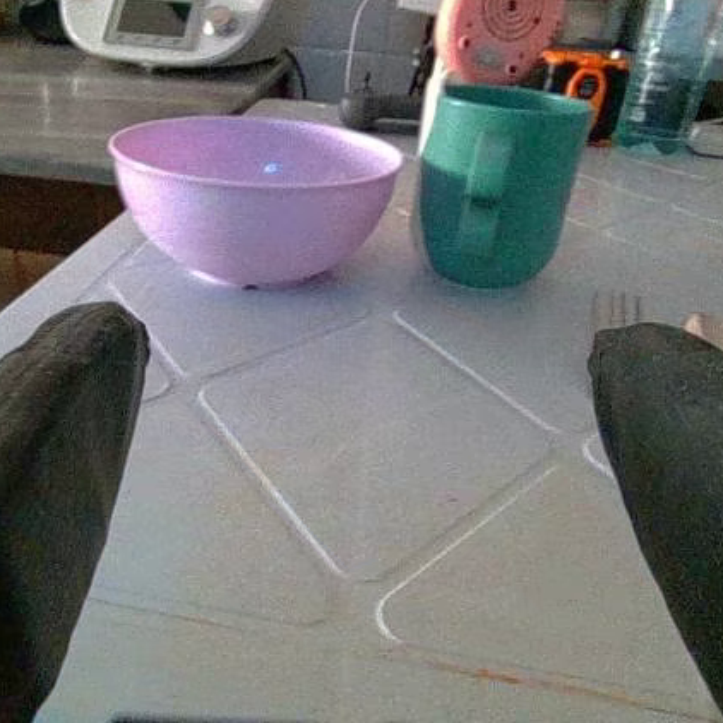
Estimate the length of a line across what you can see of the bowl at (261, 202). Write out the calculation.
Physical span ≈ 12.0 cm
Edge pixels: (124, 202), (388, 202)
Span in pixels = 388 - 124 = 264 px
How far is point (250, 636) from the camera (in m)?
0.165
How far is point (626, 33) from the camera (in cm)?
76.3
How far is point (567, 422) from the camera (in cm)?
25.5
